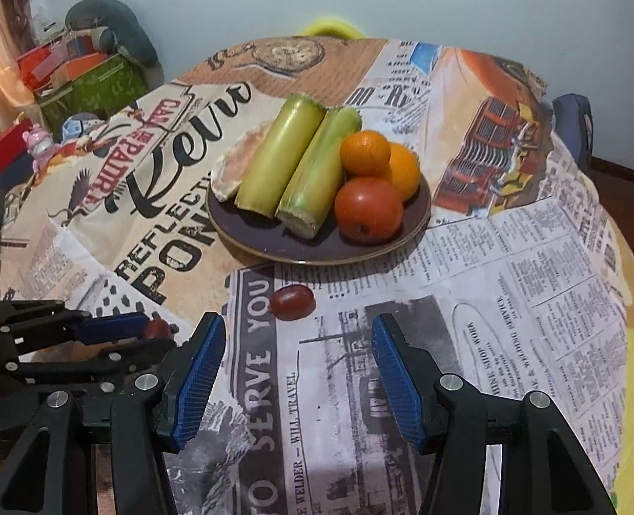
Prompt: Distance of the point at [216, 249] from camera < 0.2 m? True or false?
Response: False.

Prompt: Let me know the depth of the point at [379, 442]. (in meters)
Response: 0.15 m.

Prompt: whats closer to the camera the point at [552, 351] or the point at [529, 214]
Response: The point at [552, 351].

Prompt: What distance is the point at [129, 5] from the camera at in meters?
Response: 0.98 m.

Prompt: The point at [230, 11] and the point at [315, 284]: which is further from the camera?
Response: The point at [230, 11].

